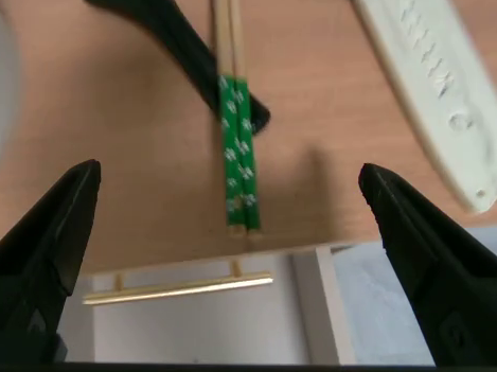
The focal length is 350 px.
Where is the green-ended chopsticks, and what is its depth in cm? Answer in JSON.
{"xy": [235, 149], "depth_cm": 15.0}
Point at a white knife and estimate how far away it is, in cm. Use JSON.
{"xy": [431, 74], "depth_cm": 16.6}
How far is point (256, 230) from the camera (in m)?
0.139
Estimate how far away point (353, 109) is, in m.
0.163
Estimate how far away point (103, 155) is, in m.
0.158
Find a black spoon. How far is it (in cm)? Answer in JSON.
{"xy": [171, 39], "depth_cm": 17.1}
